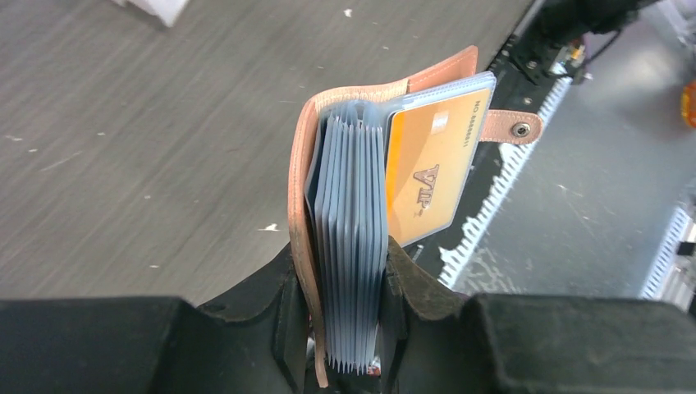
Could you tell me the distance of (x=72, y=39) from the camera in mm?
334

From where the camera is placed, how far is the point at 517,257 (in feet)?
1.683

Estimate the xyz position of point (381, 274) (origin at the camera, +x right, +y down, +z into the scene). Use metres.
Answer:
(0.010, 0.023, 0.107)

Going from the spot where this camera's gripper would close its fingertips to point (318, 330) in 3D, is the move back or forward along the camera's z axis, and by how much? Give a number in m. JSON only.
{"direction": "back", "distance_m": 0.030}

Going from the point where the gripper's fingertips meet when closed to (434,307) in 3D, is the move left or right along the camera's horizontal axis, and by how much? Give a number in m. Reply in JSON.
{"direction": "right", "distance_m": 0.021}

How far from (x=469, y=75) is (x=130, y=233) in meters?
0.337

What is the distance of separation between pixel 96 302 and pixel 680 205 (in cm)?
90.7

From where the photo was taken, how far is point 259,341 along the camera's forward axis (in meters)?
0.069

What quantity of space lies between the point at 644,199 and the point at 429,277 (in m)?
0.734

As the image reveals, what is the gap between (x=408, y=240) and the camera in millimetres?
195

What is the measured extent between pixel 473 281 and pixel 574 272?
0.199 meters

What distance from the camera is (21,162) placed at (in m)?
0.316

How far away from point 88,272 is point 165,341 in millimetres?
372

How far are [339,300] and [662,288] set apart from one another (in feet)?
2.564

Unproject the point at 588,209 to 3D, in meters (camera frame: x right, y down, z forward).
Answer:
(0.393, 0.017, 0.572)

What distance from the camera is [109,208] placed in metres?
0.339

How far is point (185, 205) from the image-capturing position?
1.190 ft

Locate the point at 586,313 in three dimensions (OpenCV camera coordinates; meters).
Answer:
(0.023, 0.011, 0.033)

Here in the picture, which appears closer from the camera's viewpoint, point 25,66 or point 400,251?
point 400,251

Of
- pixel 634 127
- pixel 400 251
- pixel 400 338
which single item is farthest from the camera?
pixel 634 127

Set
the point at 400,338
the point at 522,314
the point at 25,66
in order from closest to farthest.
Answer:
the point at 522,314 < the point at 400,338 < the point at 25,66

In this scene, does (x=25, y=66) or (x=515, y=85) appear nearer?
(x=25, y=66)

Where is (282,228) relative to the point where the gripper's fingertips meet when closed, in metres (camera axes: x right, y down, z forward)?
(-0.070, 0.015, 0.248)

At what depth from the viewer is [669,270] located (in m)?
0.642

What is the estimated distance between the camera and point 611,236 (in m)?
0.589

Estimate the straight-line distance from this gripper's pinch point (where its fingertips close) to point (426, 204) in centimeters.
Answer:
5.5

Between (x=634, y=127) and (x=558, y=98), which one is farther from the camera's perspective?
(x=634, y=127)
